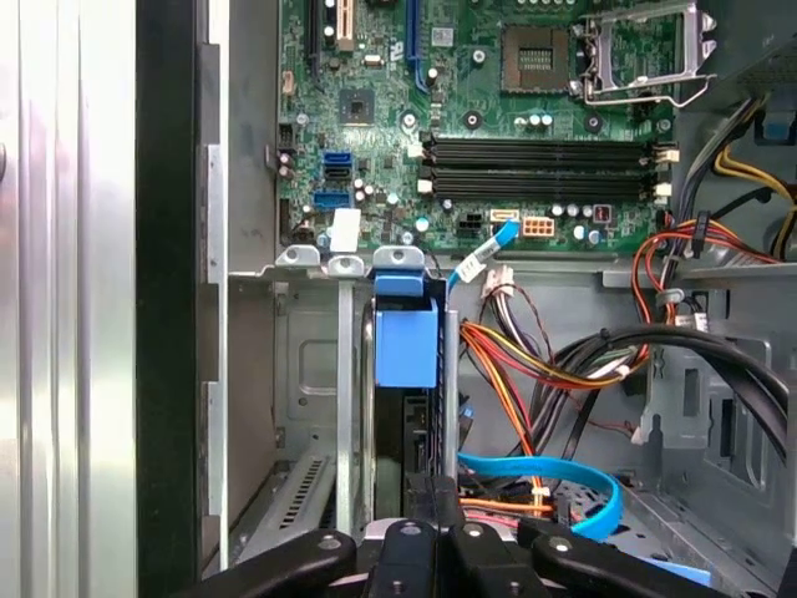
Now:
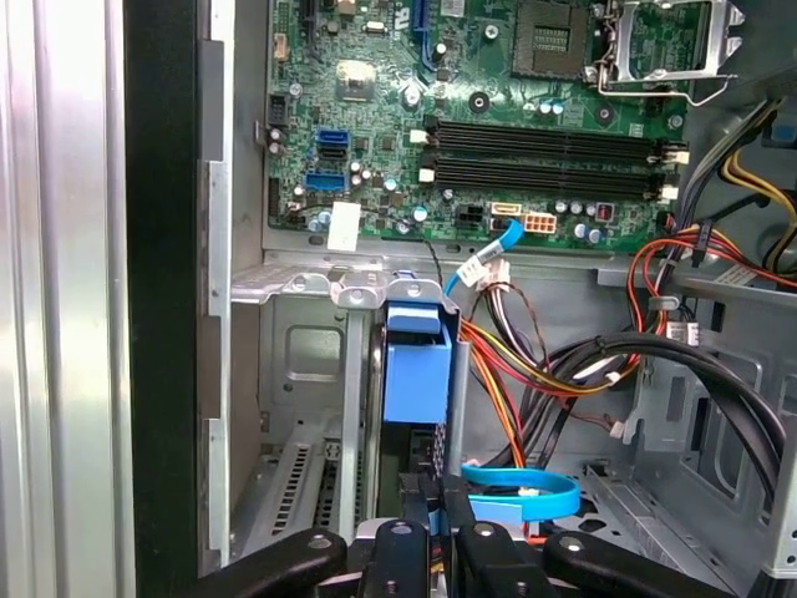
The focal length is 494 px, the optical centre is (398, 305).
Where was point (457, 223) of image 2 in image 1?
[458, 232]
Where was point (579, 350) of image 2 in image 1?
[586, 346]
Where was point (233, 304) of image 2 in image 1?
[231, 277]
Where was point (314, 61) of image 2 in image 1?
[318, 93]
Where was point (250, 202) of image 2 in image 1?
[262, 219]
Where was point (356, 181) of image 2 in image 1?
[360, 197]
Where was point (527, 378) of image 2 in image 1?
[533, 371]
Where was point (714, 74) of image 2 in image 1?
[693, 75]
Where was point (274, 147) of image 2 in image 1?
[283, 170]
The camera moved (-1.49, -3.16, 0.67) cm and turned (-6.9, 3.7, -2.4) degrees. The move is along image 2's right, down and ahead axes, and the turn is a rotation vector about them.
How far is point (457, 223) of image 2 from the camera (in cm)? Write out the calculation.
Match in image 1: (458, 232)
Lens distortion: small
Without the rotation = (458, 232) rotated by (6.9, -3.7, 2.4) degrees = (431, 172)
Shift in y = 172 − 223 = -51 px
Pixels from centre = 172 − 305 = -133 px
Depth = (focal length × move down − pixels from centre × move ahead) / shift = (494 × (-3.16) − (-133) × 0.67) / (-51) = (-1561.04 − (-89.11)) / (-51) = -1471.93 / (-51) = 28.9 cm
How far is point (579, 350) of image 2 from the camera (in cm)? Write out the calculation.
Match in image 1: (586, 346)
Lens distortion: small
Without the rotation = (586, 346) rotated by (6.9, -3.7, 2.4) degrees = (549, 293)
Shift in y = 293 − 350 = -57 px
Pixels from centre = 293 − 305 = -12 px
Depth = (focal length × move down − pixels from centre × move ahead) / shift = (494 × (-3.16) − (-12) × 0.67) / (-57) = (-1561.04 − (-8.04)) / (-57) = -1553 / (-57) = 27.2 cm
